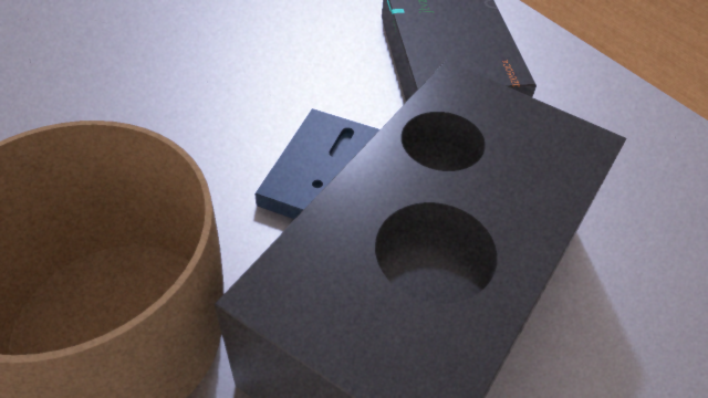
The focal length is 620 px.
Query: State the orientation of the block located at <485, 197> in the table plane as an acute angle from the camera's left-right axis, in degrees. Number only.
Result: 56
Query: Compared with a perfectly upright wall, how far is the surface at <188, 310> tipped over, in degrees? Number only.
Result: 1
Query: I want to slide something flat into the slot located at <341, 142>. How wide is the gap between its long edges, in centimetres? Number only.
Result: 0.8
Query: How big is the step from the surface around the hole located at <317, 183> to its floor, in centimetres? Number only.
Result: 0.3
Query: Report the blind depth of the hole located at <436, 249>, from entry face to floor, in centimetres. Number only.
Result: 1.7
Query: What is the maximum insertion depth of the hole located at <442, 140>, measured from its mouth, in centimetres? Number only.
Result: 1.9
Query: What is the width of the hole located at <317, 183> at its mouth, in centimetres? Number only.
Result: 0.6
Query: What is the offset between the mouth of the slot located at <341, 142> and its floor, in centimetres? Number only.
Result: 0.5
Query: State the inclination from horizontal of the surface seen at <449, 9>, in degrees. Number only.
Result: 0
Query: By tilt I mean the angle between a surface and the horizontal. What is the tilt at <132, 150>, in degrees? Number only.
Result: 89
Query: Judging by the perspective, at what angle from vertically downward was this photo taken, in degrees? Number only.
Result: 40
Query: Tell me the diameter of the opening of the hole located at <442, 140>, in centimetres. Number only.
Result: 3.8
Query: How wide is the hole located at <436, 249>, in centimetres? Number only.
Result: 4.8
